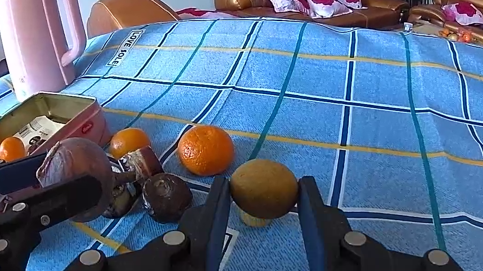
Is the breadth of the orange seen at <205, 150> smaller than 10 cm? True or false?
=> True
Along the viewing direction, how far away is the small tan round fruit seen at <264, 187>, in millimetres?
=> 109 mm
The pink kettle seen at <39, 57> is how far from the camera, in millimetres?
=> 372 mm
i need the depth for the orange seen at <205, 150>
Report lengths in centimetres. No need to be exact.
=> 22 cm
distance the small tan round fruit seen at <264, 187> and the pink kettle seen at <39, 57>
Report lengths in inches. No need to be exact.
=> 19 in
